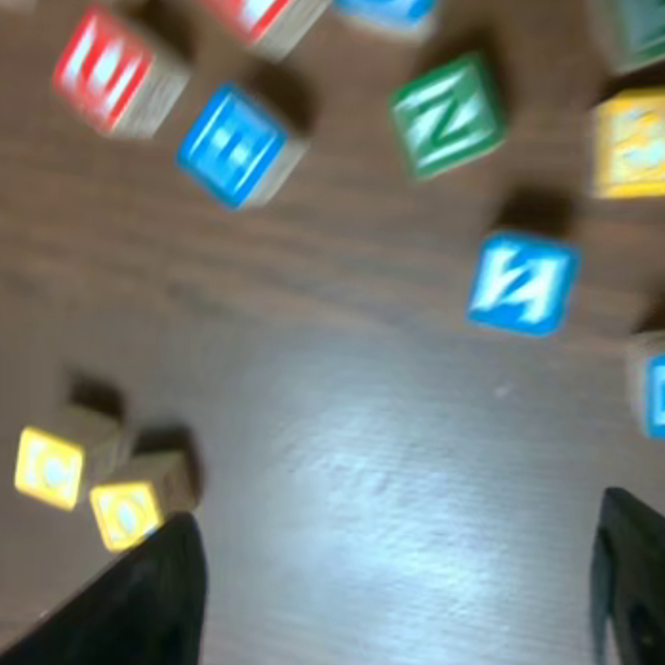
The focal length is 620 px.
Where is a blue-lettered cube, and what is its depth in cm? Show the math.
Location: (241, 153)
Edges: (209, 190), (268, 113)
Size in pixels = sqrt((268 - 209)^2 + (190 - 113)^2) = 97 px
Real size: about 3.4 cm
Depth = focal length * real size / size in pixels = 620 * 3.4 / 97 = 21.7 cm
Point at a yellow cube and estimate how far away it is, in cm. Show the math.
Location: (656, 155)
Edges: (656, 90), (656, 195)
Size in pixels = 195 - 90 = 105 px
Real size: about 3.2 cm
Depth = focal length * real size / size in pixels = 620 * 3.2 / 105 = 18.9 cm
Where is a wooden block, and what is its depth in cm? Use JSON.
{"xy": [143, 492], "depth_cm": 25.7}
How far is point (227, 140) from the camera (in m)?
0.215
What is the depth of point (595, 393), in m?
0.243
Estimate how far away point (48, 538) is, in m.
0.313
